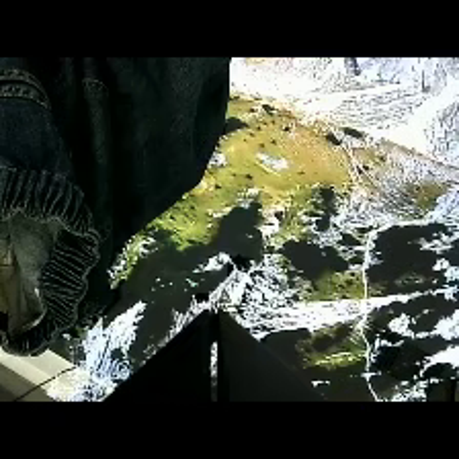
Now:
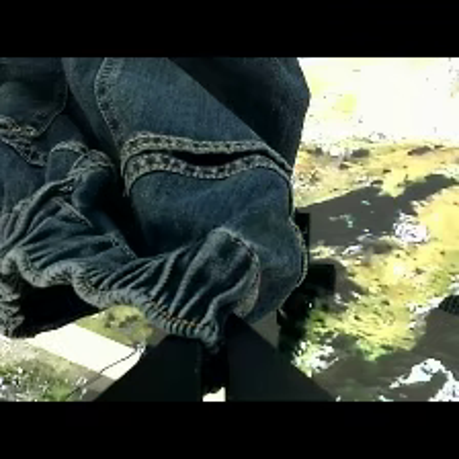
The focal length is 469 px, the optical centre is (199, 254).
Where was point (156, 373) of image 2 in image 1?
on the gripper
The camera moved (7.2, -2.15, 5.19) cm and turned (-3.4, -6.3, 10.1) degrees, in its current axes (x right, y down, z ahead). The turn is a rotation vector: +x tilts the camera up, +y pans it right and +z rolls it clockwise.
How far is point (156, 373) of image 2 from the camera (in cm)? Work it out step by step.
In image 1: it moves with the camera, so can't triangulate
Depth ≈ 13.3 cm
